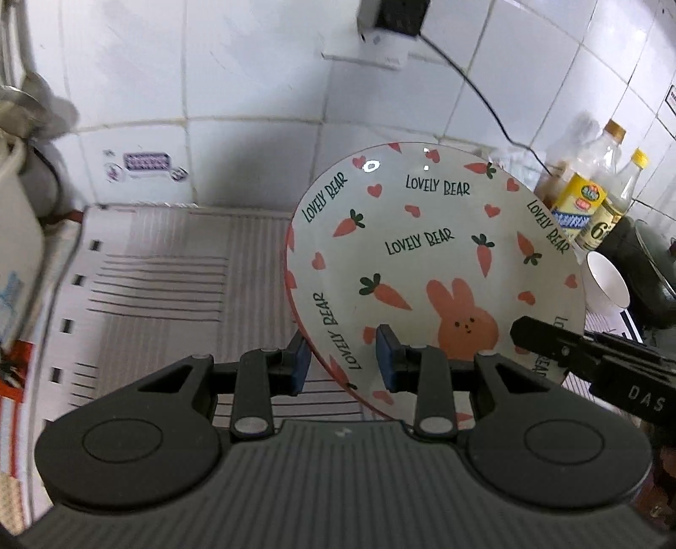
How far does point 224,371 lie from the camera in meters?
0.091

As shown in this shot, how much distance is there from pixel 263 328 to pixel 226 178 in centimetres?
19.4

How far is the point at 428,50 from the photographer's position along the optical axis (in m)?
0.274

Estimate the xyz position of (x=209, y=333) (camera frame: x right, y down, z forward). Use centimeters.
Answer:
(-12.2, 6.2, 27.1)

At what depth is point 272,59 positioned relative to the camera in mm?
264

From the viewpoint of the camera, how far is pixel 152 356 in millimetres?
241

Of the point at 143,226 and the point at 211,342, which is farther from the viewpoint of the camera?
the point at 143,226

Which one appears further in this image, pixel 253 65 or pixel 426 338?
pixel 253 65

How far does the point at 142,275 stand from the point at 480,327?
0.315m

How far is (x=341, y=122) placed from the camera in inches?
13.16

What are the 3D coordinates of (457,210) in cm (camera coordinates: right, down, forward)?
(8.1, -4.0, 21.2)

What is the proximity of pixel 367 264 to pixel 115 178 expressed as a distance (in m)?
0.351

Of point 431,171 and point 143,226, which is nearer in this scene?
point 431,171

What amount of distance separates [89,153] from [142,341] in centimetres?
24.9

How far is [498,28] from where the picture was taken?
0.249 meters

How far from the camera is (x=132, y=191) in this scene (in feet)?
1.119

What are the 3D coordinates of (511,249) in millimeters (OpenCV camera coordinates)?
(121, -12, 204)

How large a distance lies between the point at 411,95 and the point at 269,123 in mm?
162

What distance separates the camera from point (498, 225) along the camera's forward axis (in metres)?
0.210

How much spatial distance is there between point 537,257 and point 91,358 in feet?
1.276

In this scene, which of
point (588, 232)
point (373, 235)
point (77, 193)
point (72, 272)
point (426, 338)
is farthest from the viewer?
point (588, 232)

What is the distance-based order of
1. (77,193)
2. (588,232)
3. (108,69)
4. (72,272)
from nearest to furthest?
1. (108,69)
2. (72,272)
3. (77,193)
4. (588,232)

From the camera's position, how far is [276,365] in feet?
0.329
